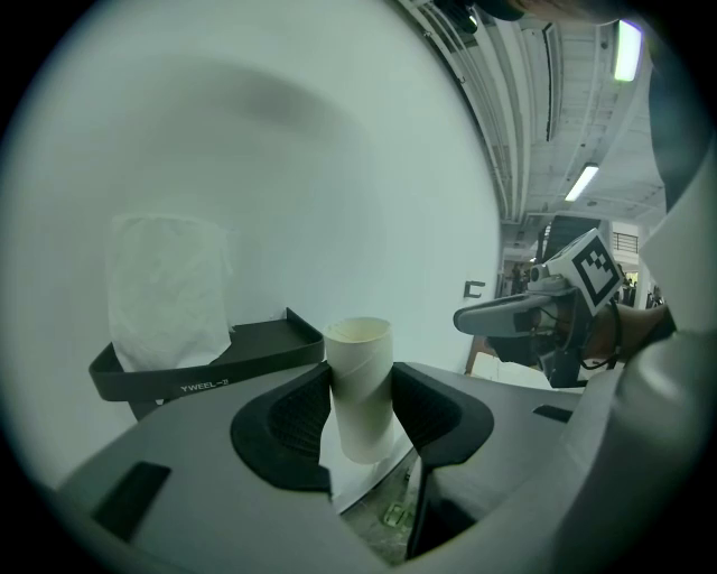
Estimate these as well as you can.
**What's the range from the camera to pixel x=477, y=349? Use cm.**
153.2 cm

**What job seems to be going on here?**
A gripper is holding a pale hollow tube, perhaps to swap out an empty paper roll near a wall-mounted shelf.

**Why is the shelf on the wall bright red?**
It isn't red; it's black.

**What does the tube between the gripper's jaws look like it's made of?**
Cardboard or paper

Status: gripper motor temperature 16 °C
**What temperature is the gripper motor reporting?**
The gripper motor is reporting 16 °C.

